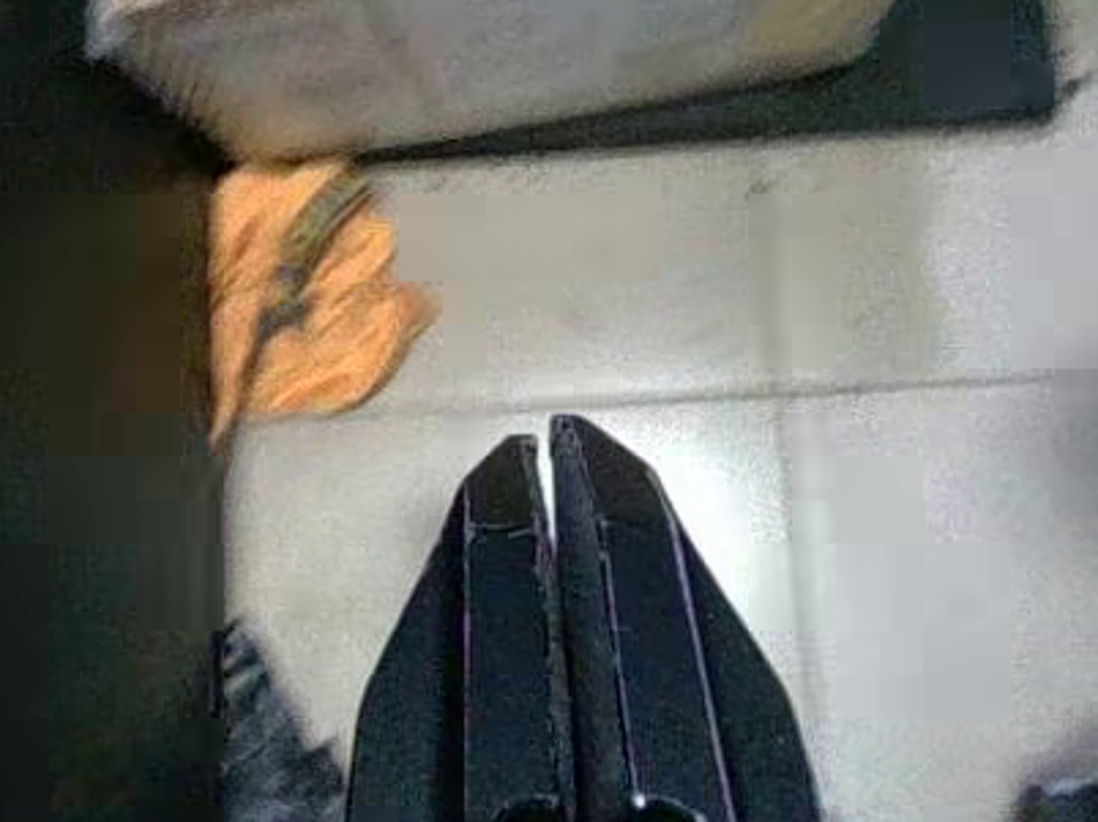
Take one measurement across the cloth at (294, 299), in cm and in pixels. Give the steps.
Physical span ≈ 14.6 cm
Opposite edges: (214, 301), (427, 297)
Apparent span = √((427 - 214)² + (301 - 297)²) = 213 px
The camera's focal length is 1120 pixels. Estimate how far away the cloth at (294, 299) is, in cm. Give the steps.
Depth = focal length · physical span / apparent span = 1120 · 14.6 / 213 = 76.8 cm
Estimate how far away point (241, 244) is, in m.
0.759
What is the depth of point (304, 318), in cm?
76.9
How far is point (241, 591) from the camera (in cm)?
76.4
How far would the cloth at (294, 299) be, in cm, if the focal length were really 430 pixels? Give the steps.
Depth = focal length · physical span / apparent span = 430 · 14.6 / 213 = 29.5 cm
